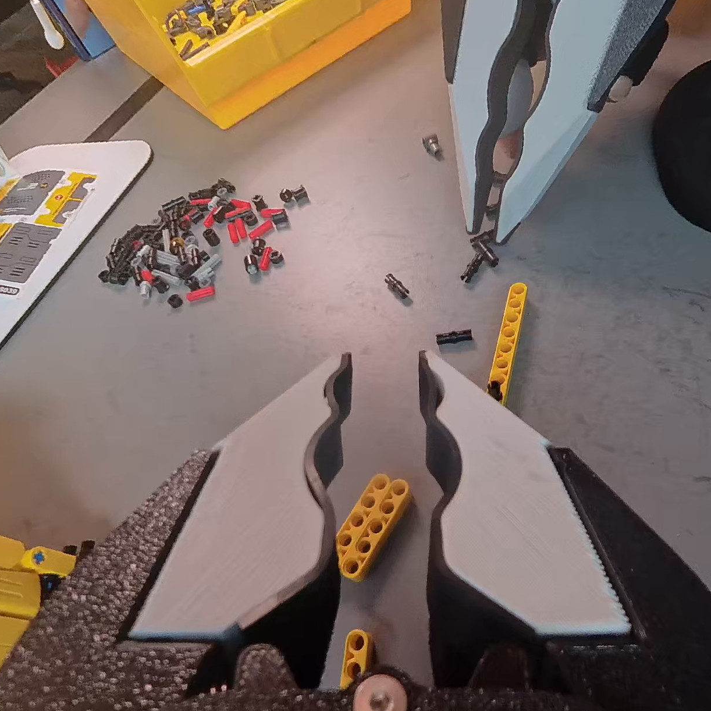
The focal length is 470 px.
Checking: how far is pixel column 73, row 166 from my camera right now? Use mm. 420 millimeters.
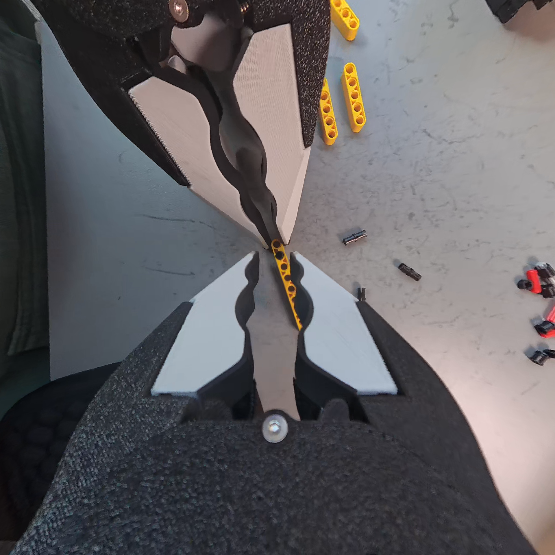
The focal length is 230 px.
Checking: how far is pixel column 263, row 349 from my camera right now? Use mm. 170 millimeters.
